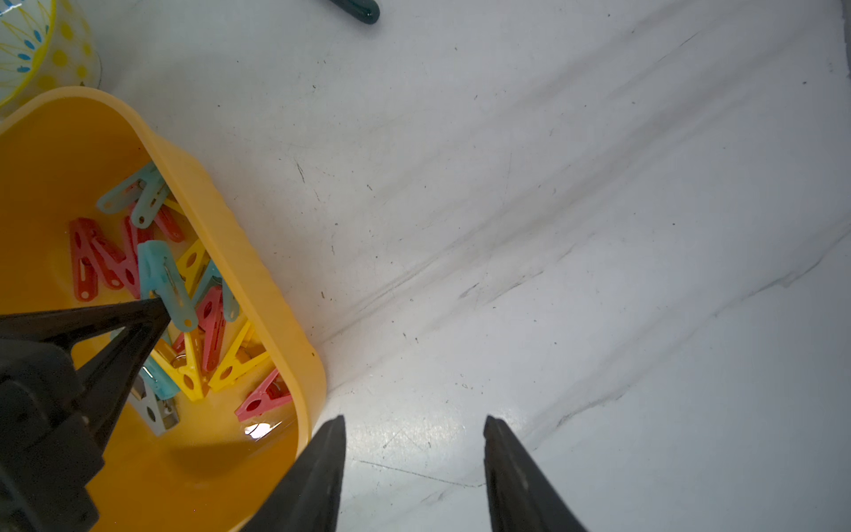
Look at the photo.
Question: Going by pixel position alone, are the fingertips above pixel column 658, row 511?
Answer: Yes.

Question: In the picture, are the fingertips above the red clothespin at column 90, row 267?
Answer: No.

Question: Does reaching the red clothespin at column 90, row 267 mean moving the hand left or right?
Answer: Left.

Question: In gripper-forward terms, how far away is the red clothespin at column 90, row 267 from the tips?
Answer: ~13 centimeters.

